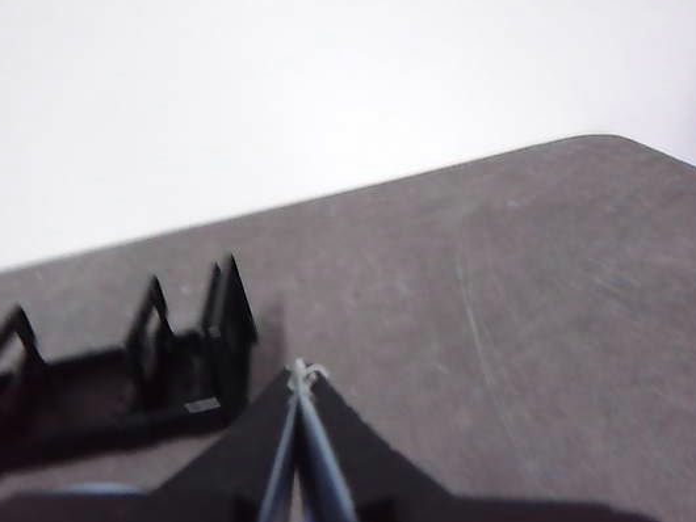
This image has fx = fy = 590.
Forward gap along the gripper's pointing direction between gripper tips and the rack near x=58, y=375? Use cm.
31.6 centimeters
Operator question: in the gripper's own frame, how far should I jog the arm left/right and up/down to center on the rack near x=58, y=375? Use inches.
left: 8.1 inches; down: 7.6 inches
